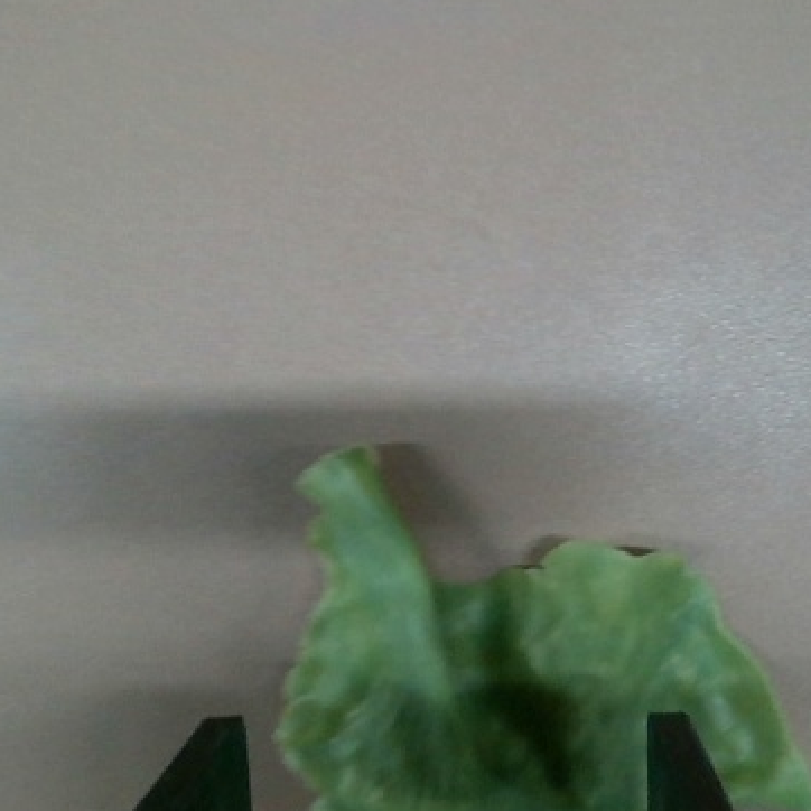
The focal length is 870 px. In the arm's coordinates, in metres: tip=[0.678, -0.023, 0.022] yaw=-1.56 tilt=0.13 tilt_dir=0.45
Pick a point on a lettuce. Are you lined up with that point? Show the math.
Lettuce: pixel (462, 724)
Going straight down, the gripper lands at: (456, 713)
Error right in the image ≈ 0.001 m
Error up in the image ≈ -0.003 m
Image right, in the arm's axes = (cos(yaw), sin(yaw)) = (cos(-1.56), sin(-1.56)) = (0.011, -1.000)
Image up, in the arm's axes = (-sin(yaw), cos(yaw)) = (1.000, 0.011)
Move = error right * image right + error up * image up = 0.001 * (0.011, -1.000) + (-0.003) * (1.000, 0.011) = (-0.003, -0.001) m
Target = tip + move = (0.678, -0.023) + (-0.003, -0.001) = (0.675, -0.024) m
Length of the move = sqrt((-0.003)^2 + (-0.001)^2) = 0.003 m
Lined up (within 0.02 m)? 0.003 < 0.02, so yes
